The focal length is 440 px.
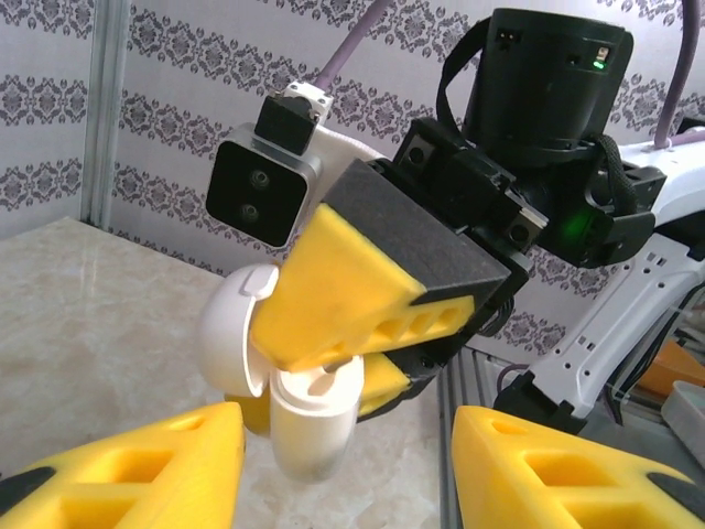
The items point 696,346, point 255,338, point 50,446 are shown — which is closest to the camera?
point 255,338

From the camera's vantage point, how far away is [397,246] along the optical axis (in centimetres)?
11.1

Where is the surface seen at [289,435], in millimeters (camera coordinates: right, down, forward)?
(-15, 44, 113)

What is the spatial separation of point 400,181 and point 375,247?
0.177 feet

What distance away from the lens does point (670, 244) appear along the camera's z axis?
408mm

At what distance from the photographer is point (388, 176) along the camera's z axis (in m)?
0.154

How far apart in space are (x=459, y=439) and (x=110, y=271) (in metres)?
0.703

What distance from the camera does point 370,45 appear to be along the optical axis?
0.660 metres

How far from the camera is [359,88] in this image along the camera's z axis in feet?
2.247

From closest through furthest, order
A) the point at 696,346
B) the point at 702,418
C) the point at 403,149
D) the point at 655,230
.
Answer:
1. the point at 403,149
2. the point at 655,230
3. the point at 702,418
4. the point at 696,346

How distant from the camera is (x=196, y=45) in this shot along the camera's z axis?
707mm

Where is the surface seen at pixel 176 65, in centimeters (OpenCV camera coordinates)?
(-28.4, -34.1, 72.4)

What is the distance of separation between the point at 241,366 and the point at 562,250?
20.5 centimetres

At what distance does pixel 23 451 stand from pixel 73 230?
0.463 metres

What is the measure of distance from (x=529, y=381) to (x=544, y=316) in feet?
1.136

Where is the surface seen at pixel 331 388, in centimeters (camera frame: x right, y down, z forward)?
(-0.4, 3.1, 11.3)

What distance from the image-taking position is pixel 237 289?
0.351ft

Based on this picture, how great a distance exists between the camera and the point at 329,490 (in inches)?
17.52

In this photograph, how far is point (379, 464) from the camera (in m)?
0.497

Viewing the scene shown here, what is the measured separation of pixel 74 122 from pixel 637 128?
903mm

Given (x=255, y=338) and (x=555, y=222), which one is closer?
(x=255, y=338)

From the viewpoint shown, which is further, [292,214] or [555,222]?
[555,222]

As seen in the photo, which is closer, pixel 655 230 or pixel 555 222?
pixel 555 222
